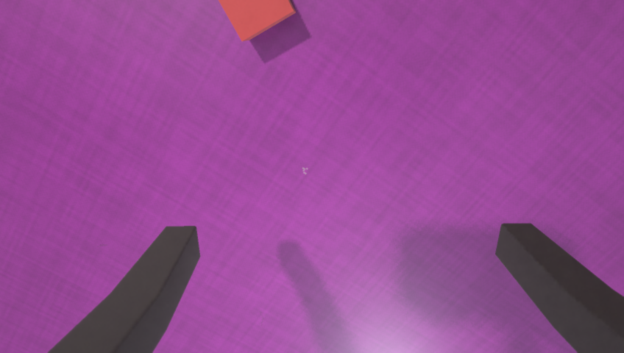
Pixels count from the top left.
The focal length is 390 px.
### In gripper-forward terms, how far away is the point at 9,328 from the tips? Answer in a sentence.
The approach depth from the fingertips to the point at 9,328 is about 6 cm.

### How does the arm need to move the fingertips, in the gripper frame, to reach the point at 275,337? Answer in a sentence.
In the end effector's own frame, reaching the point at 275,337 takes a move of 3 cm left, 9 cm down and 6 cm forward.

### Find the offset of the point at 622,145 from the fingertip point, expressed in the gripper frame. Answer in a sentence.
Relative to the jaws and in their own frame, the point at 622,145 is 11 cm right, 1 cm up and 5 cm forward.

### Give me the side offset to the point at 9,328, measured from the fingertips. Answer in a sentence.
The left/right displacement of the point at 9,328 relative to the tool tip is 16 cm left.

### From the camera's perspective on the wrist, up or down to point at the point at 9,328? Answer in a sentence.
In my own camera frame, to point at the point at 9,328 I have to go down.

